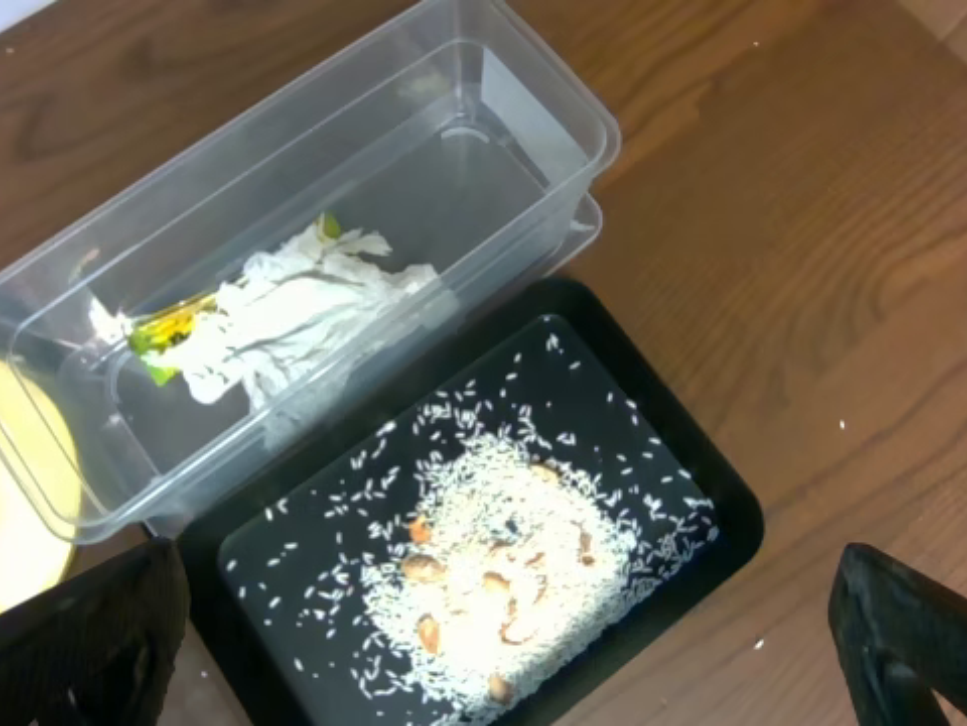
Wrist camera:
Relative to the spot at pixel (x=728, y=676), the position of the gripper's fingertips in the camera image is higher.
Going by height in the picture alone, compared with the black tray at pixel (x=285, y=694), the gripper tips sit higher.
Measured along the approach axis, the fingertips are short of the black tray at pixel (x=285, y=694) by 17 centimeters.
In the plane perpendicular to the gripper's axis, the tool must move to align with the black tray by 12 centimeters left and 24 centimeters down.
